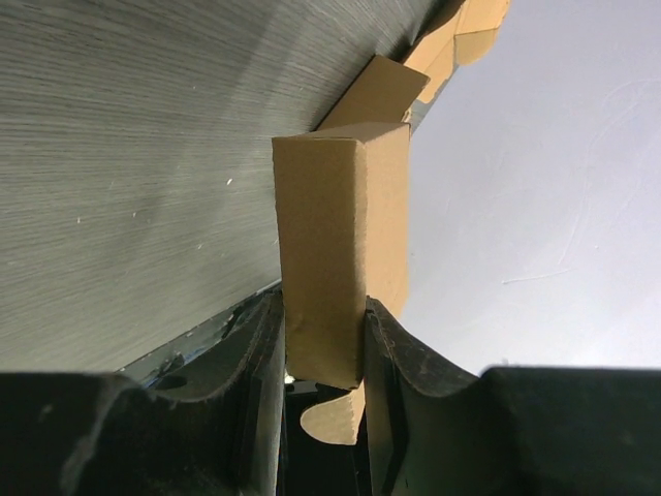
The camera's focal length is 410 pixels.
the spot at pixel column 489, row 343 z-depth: 81.4 cm.
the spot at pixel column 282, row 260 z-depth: 12.3 cm.
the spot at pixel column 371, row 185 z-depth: 11.7 cm.
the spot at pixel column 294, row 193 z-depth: 11.1 cm.
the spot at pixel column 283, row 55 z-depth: 24.5 cm.
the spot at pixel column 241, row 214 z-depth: 34.5 cm.
